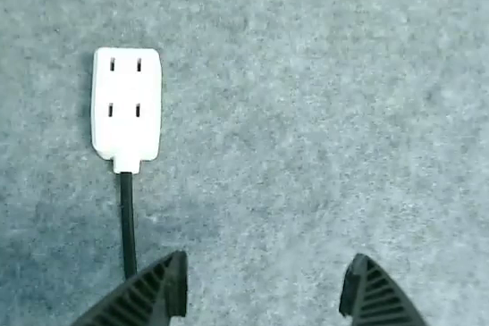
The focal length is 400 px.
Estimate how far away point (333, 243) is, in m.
0.188
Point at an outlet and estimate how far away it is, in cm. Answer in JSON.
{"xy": [127, 108], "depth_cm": 17.7}
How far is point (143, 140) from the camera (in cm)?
17.7
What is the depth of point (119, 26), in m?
0.205
